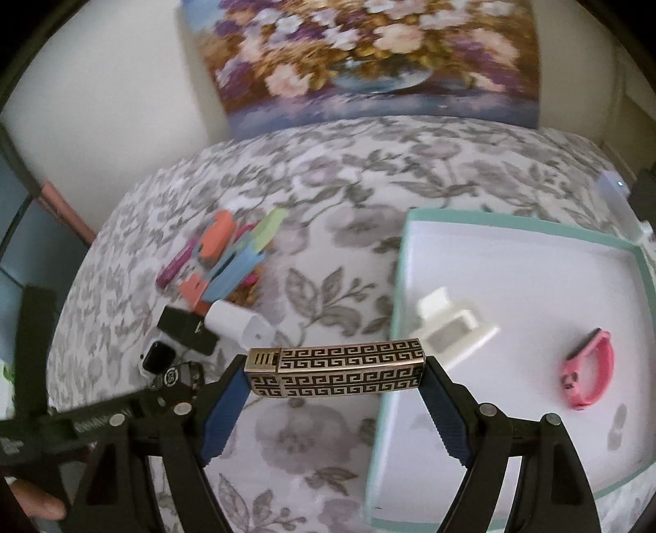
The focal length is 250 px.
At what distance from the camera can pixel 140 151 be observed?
514 mm

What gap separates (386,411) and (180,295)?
0.832 feet

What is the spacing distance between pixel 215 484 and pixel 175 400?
0.092 metres

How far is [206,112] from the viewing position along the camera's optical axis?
1.439 feet

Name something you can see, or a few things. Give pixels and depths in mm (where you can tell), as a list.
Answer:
- white plastic clip (455,328): 144 mm
- teal-edged white tray (519,287): 166 mm
- flower painting (365,58)
- pink watch band (591,375)
- white charger (619,197)
- long gold-and-black patterned bar (334,367): 98 mm

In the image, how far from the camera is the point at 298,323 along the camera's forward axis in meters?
0.205

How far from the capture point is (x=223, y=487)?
0.146 m

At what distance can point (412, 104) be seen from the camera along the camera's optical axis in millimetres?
318

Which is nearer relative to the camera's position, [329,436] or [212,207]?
[329,436]

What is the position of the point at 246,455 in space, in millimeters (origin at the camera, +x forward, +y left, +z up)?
(159, 68, -131)

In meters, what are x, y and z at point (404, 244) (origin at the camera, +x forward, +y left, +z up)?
(0.179, -0.053, 0.032)

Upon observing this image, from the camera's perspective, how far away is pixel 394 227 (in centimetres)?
22.7

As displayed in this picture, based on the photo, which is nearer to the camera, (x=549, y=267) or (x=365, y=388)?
(x=365, y=388)

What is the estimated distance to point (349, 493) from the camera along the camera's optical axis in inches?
5.17

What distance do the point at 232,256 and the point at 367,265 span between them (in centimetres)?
11.7

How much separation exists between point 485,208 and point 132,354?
0.441 meters

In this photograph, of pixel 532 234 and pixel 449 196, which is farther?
pixel 449 196

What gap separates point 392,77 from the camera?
0.944ft
